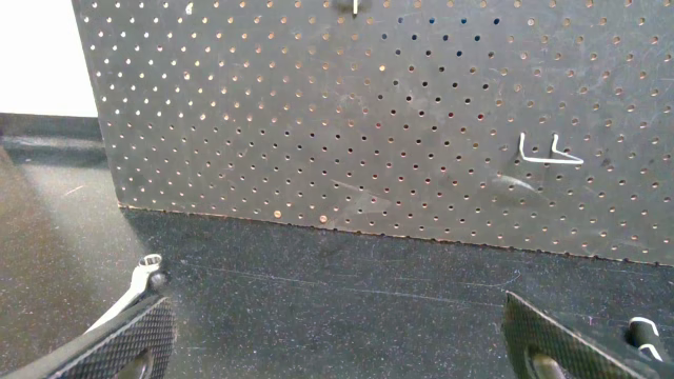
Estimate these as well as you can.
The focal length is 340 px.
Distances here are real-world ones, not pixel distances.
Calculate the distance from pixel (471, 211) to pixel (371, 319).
About 150 mm.
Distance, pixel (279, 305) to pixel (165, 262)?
About 131 mm.
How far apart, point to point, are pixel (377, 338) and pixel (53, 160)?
About 584 mm.
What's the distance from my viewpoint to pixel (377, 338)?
About 259 mm.
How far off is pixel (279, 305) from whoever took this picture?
About 288 mm.
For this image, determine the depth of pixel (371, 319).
About 275 mm.
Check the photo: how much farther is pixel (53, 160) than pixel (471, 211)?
About 206 mm.
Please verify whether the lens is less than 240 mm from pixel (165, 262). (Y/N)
N.
